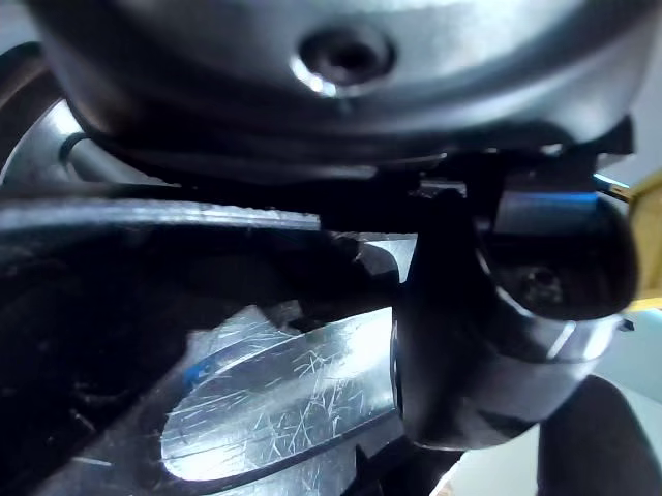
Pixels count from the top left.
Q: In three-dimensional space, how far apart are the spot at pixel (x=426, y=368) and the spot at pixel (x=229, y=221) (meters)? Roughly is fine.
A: 0.06 meters
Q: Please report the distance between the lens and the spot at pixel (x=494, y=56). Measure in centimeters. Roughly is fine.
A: 4 centimeters
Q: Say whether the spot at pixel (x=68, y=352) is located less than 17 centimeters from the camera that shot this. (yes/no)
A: yes
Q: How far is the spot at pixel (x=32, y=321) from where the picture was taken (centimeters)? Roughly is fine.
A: 7 centimeters
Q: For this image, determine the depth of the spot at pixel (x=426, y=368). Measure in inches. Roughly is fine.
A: 3 inches
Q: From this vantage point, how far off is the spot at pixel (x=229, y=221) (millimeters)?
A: 66 millimeters
